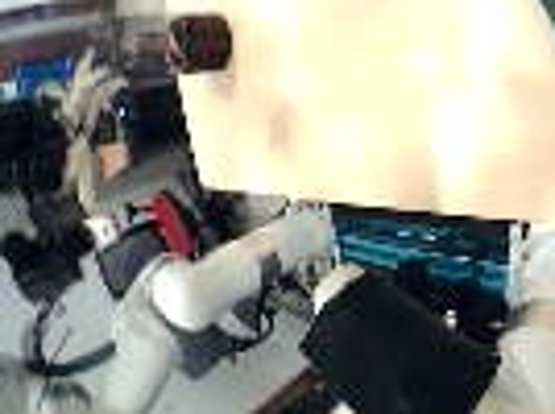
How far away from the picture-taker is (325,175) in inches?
19.70

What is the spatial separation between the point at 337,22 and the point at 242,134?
0.331m

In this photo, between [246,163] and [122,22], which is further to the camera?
[246,163]

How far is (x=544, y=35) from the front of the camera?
0.629ft

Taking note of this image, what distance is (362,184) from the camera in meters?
0.444

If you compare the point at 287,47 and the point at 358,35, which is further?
the point at 287,47

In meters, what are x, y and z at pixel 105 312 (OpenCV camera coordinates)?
(-1.296, 0.781, 2.204)

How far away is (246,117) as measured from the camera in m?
0.622

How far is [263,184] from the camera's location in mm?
657

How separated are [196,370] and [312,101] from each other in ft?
5.054

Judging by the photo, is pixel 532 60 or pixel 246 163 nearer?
pixel 532 60

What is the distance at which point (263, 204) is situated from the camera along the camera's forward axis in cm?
219.1

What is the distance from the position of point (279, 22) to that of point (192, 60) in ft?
0.612

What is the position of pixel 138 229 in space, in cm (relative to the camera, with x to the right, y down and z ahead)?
(-109.0, 18.6, 243.5)

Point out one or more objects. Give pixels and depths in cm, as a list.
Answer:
- table [532,105]: 22.7 cm

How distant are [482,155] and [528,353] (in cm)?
21.0

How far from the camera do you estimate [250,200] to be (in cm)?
230.4

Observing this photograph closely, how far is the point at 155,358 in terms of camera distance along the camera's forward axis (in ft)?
1.393
